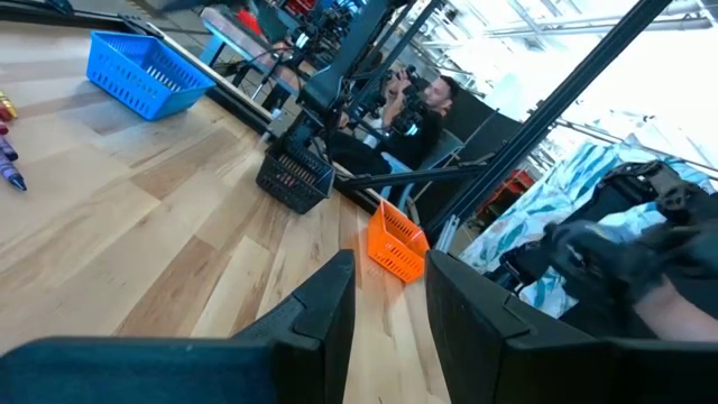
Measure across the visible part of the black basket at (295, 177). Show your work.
True span ≈ 10.6 cm
Edge pixels: (265, 156), (327, 197)
Span in the image = √((327 - 265)² + (197 - 156)²) = 74 px
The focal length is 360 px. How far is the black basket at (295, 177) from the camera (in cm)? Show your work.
Distance from the camera = focal length · true span / span in the image = 360 · 10.6 / 74 = 51.6 cm
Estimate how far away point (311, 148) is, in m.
0.768
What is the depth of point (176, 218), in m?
0.364
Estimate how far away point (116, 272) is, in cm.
27.2
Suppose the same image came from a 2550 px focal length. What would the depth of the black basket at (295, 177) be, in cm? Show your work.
Distance from the camera = focal length · true span / span in the image = 2550 · 10.6 / 74 = 365.3 cm
